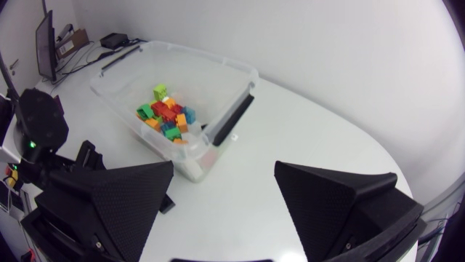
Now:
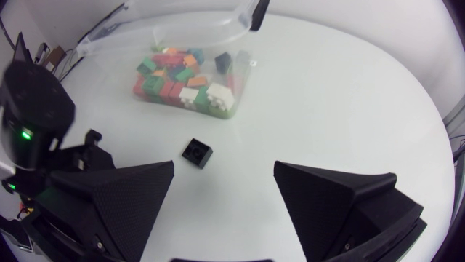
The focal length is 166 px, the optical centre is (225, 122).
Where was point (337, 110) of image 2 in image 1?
hidden
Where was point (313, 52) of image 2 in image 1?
[295, 137]
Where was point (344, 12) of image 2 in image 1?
[345, 95]
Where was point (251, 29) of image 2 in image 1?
[214, 145]
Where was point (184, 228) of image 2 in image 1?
hidden
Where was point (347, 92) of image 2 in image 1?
hidden
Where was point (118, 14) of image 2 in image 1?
[133, 54]
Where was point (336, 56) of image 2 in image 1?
[317, 143]
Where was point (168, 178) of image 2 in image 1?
on the gripper
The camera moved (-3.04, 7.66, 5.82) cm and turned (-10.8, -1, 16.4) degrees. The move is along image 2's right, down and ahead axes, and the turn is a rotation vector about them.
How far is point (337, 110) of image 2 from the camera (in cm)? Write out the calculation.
Same point in image 1: hidden, so can't triangulate
Depth by eye: about 24.9 cm
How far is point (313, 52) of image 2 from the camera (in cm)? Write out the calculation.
Same point in image 1: (295, 137)
Lens distortion: too large to triangulate
Depth by eye: about 32.6 cm
